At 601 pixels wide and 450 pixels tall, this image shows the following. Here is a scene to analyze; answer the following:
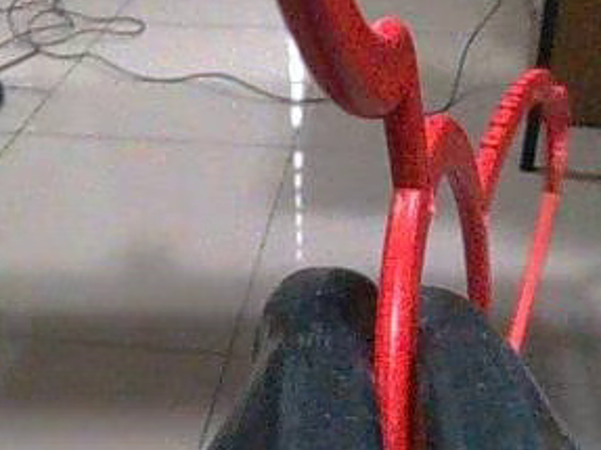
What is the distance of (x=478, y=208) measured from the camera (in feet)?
0.45

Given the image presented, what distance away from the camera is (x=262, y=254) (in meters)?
1.43

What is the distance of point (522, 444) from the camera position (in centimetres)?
6.6

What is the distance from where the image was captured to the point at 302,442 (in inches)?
2.57

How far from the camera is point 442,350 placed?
0.257 ft

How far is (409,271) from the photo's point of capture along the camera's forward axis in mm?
85

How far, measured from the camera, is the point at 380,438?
0.227ft
